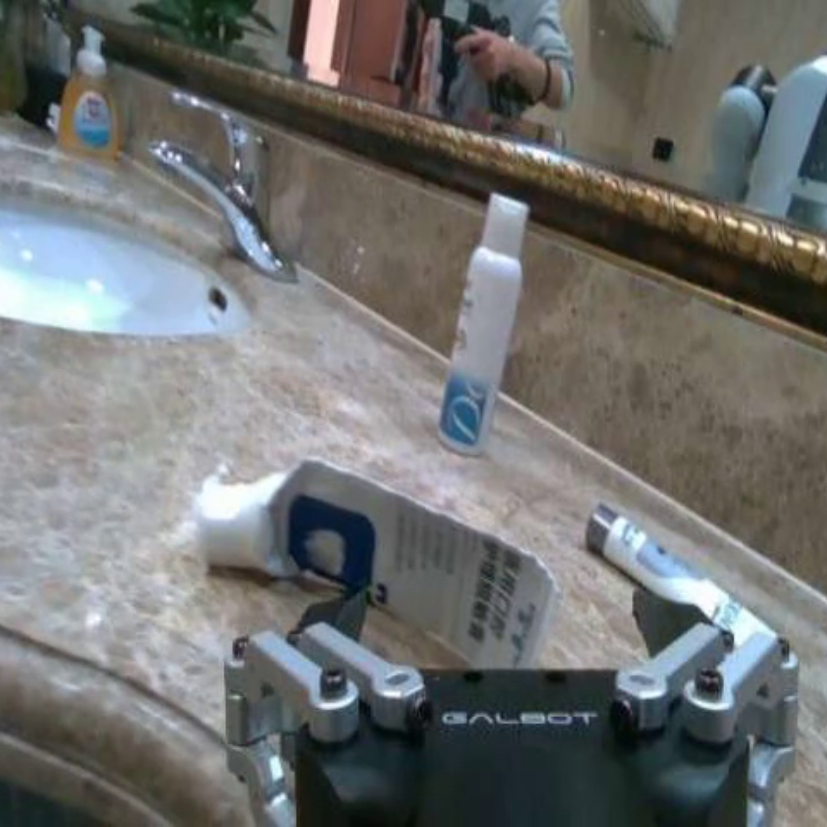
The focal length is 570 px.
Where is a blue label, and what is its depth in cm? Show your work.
Position in the image: (464, 410)
Opposite edges: (444, 404), (485, 416)
Span in the image = sqrt((485 - 444)**2 + (416 - 404)**2) = 43 px
Real span ~ 3.1 cm
Depth = focal length * real span / span in the image = 570 * 3.1 / 43 = 41.1 cm
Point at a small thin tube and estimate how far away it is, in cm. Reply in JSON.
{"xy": [660, 565], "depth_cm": 32.7}
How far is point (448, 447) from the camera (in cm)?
41.7
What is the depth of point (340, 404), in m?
0.42
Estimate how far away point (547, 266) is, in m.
0.53
